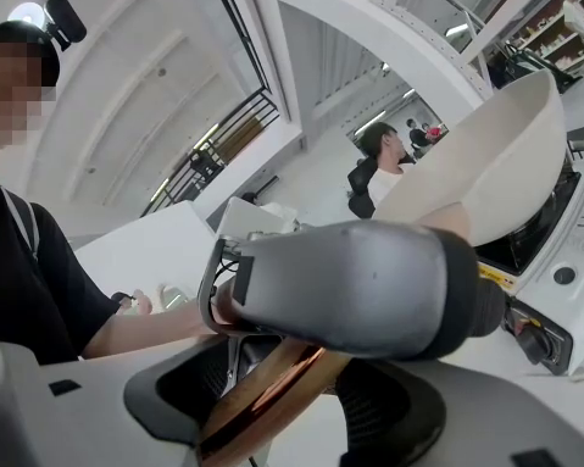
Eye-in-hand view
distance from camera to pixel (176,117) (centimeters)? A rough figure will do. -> 459 cm
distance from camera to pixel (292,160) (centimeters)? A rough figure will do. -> 429 cm
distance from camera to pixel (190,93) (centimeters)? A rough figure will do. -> 425 cm
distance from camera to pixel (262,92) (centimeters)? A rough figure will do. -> 313 cm
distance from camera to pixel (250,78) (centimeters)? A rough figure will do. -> 394 cm
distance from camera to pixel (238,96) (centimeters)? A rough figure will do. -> 515 cm
